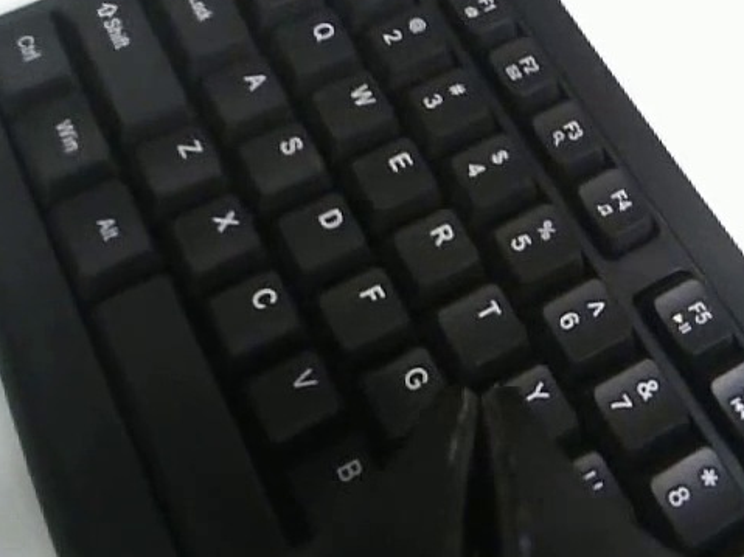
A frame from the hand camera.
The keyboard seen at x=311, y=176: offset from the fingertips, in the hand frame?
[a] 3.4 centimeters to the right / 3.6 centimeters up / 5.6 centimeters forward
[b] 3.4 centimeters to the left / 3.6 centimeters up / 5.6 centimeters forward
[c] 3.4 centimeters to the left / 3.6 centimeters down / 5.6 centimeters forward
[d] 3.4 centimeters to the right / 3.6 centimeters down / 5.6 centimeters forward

b

